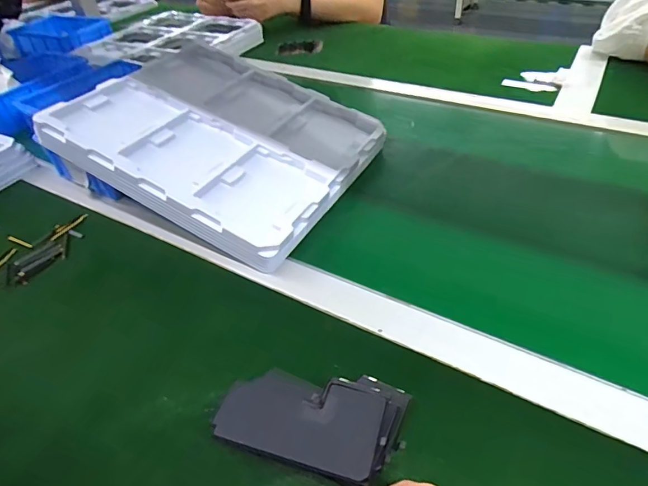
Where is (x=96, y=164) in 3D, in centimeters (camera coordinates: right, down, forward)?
(-25.8, -8.9, 49.8)

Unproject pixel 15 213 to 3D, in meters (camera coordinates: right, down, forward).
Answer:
(-0.383, -0.037, 0.547)

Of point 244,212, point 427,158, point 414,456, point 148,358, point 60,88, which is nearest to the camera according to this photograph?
point 414,456

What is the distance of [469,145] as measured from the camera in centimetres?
59.2

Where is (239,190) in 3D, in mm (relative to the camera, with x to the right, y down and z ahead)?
(-92, -58, 480)

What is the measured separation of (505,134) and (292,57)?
1.651 feet

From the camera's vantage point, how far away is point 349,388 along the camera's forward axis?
317 millimetres

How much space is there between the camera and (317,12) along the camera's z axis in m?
1.01

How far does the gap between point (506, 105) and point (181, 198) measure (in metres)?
0.50

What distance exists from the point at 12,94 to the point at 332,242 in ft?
1.95

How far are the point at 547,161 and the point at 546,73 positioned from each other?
0.27 m

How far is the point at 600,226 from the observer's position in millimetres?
527

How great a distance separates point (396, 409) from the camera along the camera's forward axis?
31.3 centimetres

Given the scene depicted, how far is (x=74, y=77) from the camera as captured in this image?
737 mm

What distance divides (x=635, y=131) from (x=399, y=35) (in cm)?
56.0

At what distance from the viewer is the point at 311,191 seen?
48.6 centimetres

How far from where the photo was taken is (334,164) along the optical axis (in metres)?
0.52

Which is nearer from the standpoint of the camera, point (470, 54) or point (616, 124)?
point (616, 124)

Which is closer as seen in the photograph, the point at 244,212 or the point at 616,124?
the point at 244,212

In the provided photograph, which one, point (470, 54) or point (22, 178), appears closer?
point (22, 178)

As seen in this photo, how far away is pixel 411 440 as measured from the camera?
0.30 metres

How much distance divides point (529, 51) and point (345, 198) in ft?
1.83

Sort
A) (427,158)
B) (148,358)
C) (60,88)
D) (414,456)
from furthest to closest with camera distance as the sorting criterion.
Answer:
(60,88)
(427,158)
(148,358)
(414,456)
